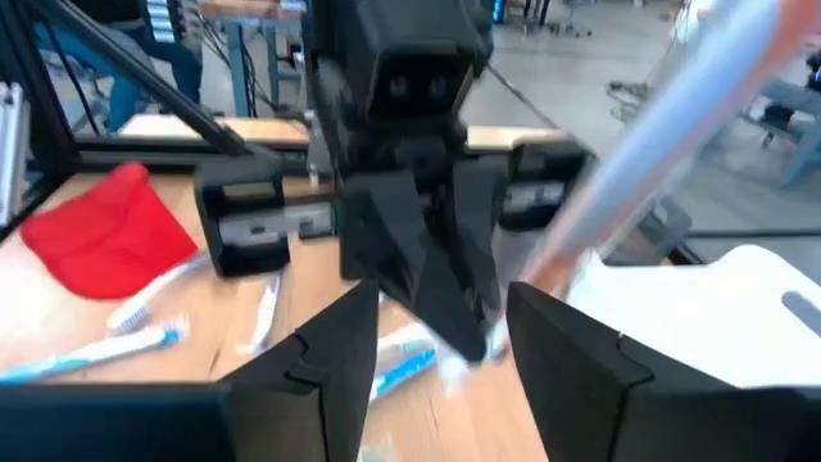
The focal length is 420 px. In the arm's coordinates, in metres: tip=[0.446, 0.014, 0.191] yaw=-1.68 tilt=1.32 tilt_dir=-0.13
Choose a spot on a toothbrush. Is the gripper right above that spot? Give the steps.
Toothbrush: pixel (155, 338)
Spot straight below the gripper: below the image
Gap right in the image ≈ -0.197 m
Gap up in the image ≈ 0.139 m
Image right, in the arm's axes = (cos(yaw), sin(yaw)) = (cos(-1.68), sin(-1.68)) = (-0.109, -0.994)
Image up, in the arm's axes = (-sin(yaw), cos(yaw)) = (0.994, -0.109)
Move = gap right × image right + gap up × image up = -0.197 × (-0.109, -0.994) + 0.139 × (0.994, -0.109) = (0.160, 0.181) m
Target = tip + move = (0.446, 0.014) + (0.160, 0.181) = (0.606, 0.195) m
Length of the move = √(0.160² + 0.181²) = 0.242 m
Lined up (within 0.02 m)? 0.242 ≥ 0.02, so no
